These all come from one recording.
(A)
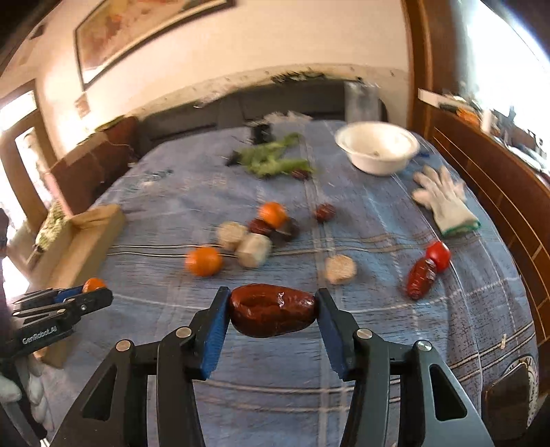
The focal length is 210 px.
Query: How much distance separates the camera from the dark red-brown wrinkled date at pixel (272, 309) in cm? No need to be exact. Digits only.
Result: 10
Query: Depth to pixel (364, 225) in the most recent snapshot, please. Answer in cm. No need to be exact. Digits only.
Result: 23
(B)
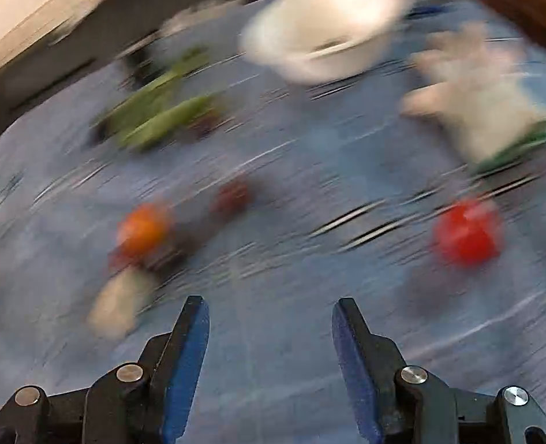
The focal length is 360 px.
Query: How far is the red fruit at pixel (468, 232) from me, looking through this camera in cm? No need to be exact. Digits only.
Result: 15
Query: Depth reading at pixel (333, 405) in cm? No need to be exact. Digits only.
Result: 14
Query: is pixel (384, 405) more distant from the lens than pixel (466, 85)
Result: No
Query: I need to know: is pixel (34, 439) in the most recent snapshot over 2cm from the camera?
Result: Yes
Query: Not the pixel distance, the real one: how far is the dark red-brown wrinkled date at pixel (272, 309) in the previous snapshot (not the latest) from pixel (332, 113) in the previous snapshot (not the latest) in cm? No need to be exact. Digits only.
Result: 129
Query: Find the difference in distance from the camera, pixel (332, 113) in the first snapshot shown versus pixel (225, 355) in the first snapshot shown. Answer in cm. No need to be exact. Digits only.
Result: 91
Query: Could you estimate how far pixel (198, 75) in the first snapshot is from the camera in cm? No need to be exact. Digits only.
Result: 119
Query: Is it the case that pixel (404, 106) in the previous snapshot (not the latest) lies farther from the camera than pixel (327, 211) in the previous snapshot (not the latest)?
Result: Yes
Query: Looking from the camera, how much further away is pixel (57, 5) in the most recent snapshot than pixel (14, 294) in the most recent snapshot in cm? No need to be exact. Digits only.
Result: 89
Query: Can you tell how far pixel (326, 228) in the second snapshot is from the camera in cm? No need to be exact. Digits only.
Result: 20
